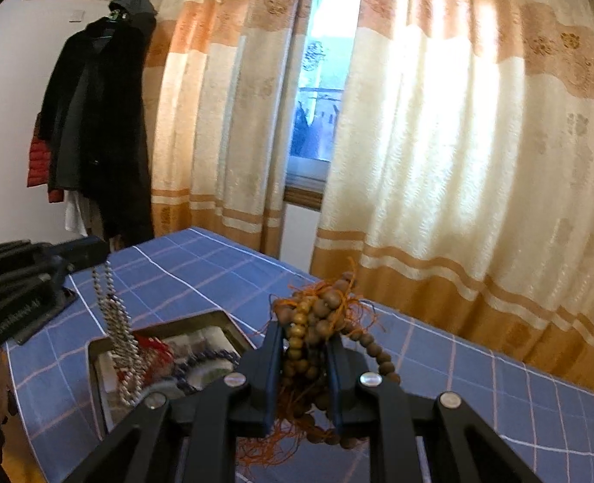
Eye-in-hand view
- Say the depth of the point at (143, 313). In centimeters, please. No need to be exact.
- 36 centimeters
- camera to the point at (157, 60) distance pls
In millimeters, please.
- 1029 millimeters
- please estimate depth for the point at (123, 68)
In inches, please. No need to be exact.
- 28 inches
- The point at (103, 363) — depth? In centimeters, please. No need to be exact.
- 24 centimeters
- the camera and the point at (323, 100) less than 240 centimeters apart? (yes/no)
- yes
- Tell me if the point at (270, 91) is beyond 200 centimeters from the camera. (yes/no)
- no
